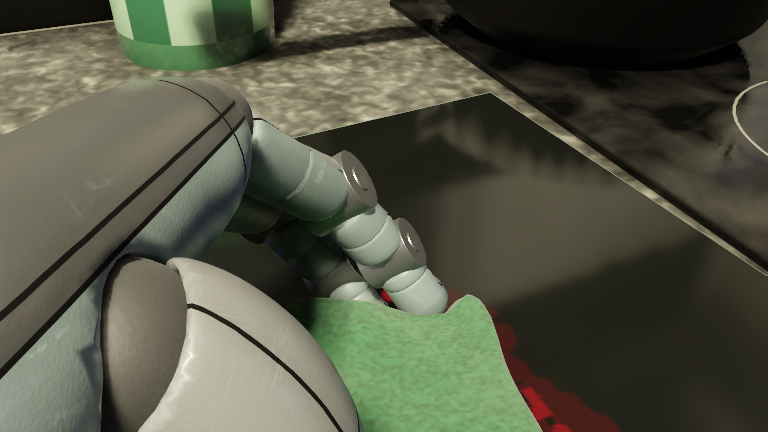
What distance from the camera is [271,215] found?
7.77 inches

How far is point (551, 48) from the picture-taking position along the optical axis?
0.452 metres

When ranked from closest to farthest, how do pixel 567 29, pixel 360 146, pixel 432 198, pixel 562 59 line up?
pixel 432 198 < pixel 360 146 < pixel 567 29 < pixel 562 59

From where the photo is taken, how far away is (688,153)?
364 mm

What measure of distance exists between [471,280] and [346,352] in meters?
0.091

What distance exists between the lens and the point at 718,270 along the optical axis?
28.2 centimetres

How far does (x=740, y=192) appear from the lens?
33.3 centimetres

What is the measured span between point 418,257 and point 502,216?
0.374ft

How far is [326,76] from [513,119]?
0.136 m

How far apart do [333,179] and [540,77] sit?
30.2 centimetres

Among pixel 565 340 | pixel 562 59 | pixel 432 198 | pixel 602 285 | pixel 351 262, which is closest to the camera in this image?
pixel 351 262

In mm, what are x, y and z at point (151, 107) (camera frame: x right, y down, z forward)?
(-39, -18, 113)

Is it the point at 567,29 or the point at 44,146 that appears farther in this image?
the point at 567,29

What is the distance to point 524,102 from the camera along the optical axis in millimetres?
426

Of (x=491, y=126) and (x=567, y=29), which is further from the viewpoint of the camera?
(x=567, y=29)

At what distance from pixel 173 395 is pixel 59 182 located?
3.1 cm

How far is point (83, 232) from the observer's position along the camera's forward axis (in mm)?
83

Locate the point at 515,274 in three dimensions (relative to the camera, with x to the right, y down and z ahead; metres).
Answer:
(0.054, 0.024, 0.279)

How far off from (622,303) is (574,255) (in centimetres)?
3.2

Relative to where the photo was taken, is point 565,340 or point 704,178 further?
point 704,178

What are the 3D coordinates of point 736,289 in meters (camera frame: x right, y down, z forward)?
(0.142, 0.030, 0.273)

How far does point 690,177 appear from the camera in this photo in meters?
0.344

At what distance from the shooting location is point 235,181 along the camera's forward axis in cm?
12.3
